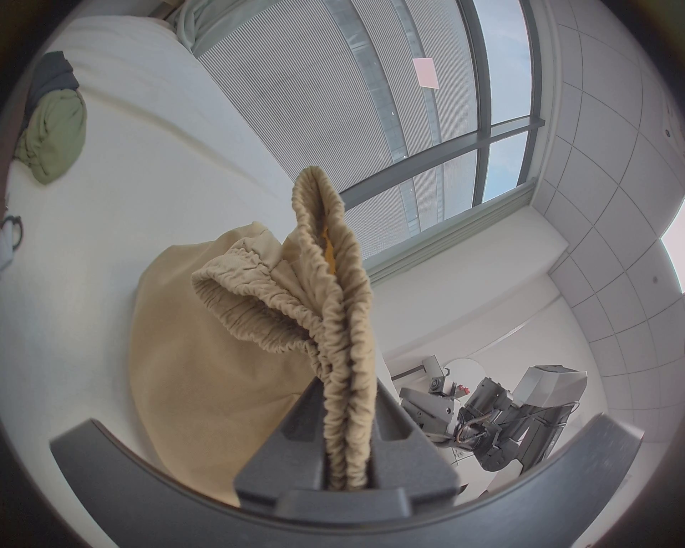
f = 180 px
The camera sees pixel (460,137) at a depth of 117 cm.
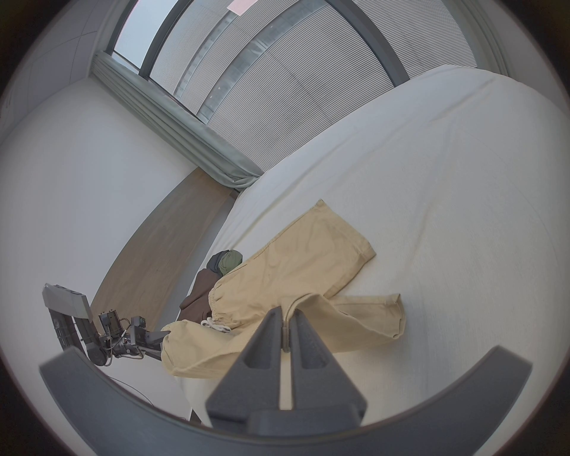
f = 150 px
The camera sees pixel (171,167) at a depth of 108 cm.
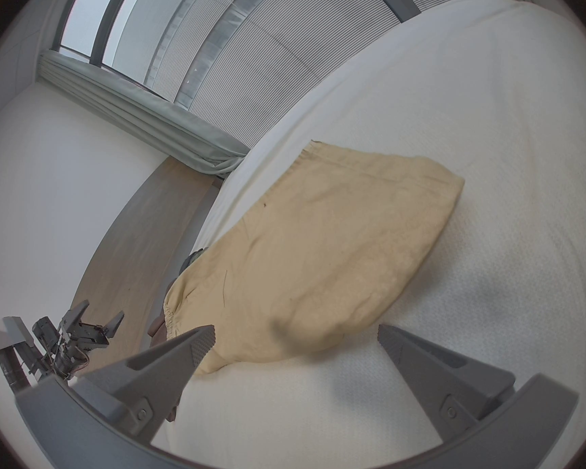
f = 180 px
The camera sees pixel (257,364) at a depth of 14 cm.
